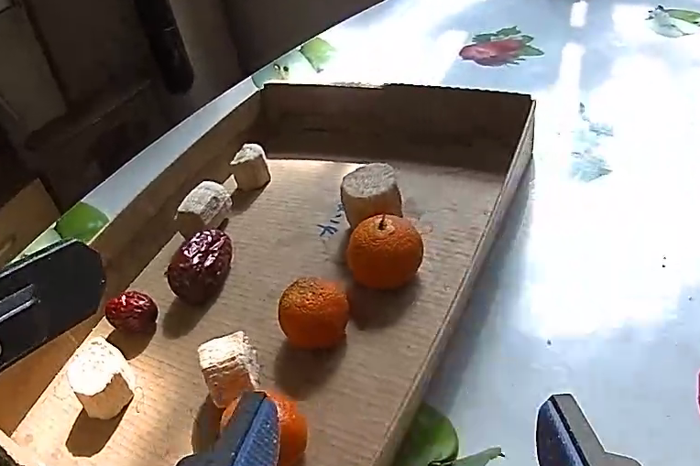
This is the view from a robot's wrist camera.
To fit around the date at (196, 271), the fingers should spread 1 inch.
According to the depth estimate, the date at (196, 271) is 10 inches from the camera.
